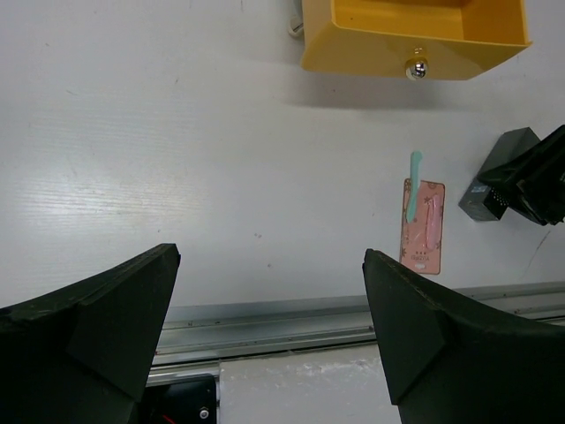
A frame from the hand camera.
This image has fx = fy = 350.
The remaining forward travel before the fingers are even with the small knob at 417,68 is 251 mm.
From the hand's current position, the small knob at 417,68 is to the right.
